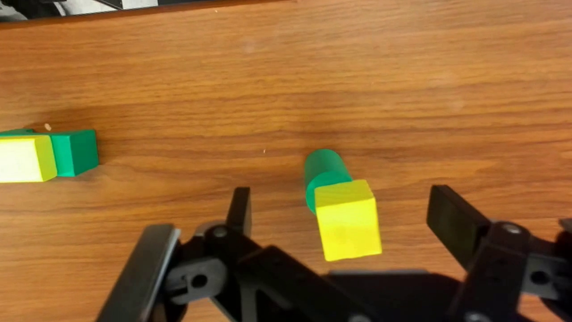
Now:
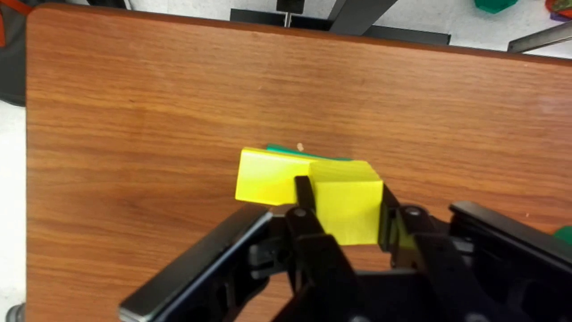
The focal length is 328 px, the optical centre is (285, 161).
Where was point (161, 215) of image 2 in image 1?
out of view
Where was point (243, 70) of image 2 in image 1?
out of view
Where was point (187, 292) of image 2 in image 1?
on the gripper
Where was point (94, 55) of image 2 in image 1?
out of view
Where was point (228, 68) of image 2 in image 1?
out of view
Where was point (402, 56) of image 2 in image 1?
[104, 27]
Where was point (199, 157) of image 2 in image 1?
out of view
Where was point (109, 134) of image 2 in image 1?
out of view
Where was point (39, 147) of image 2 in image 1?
out of view
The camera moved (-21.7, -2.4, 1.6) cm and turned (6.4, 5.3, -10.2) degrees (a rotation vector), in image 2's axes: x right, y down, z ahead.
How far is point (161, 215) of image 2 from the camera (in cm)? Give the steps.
In image 1: out of view, so can't triangulate
Estimated depth ~ 23.3 cm
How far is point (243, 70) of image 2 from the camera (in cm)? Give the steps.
In image 1: out of view, so can't triangulate
Estimated depth ~ 22.4 cm
